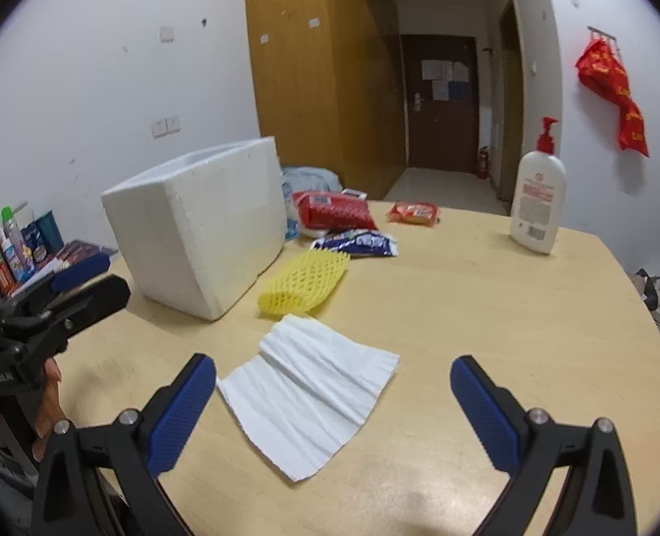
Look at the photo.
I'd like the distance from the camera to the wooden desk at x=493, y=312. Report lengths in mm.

255

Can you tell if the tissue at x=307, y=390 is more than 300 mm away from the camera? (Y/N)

N.

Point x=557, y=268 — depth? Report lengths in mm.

302

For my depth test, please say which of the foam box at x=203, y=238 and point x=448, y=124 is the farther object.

point x=448, y=124

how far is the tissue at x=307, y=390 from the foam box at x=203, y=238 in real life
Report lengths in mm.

169

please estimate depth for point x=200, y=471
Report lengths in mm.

146

